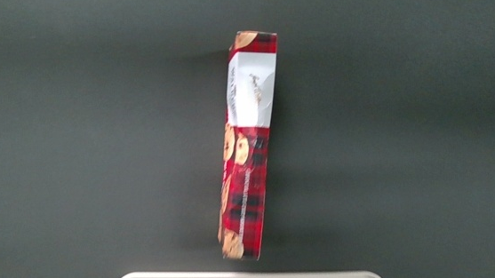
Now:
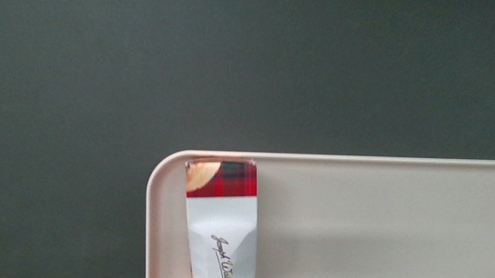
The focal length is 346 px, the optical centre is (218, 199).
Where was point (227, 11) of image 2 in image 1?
[157, 202]
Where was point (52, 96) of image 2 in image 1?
[69, 247]
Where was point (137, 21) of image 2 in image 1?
[110, 208]
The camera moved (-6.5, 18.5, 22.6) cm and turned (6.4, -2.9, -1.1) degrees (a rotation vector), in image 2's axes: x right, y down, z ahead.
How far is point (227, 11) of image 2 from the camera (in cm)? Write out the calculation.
Match in image 1: (157, 202)
Lens distortion: small
With the camera's turn undone = (157, 202) rotated by (-6.4, 2.9, 1.1) degrees = (174, 240)
Parallax in y = 240 - 11 = 229 px
Pixels from centre = 240 - 199 = 41 px
Depth = (focal length × move down - pixels from centre × move ahead) / parallax = (346 × 18.5 - 41 × 22.6) / 229 = (6401 - 926.6) / 229 = 5474.4 / 229 = 23.9 cm
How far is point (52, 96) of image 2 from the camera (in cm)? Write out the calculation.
Match in image 1: (69, 247)
Lens distortion: small
With the camera's turn undone = (69, 247) rotated by (-6.4, 2.9, 1.1) degrees = (85, 283)
Parallax in y = 283 - 96 = 187 px
Pixels from centre = 283 - 199 = 84 px
Depth = (focal length × move down - pixels from centre × move ahead) / parallax = (346 × 18.5 - 84 × 22.6) / 187 = (6401 - 1898.4) / 187 = 4502.6 / 187 = 24.1 cm
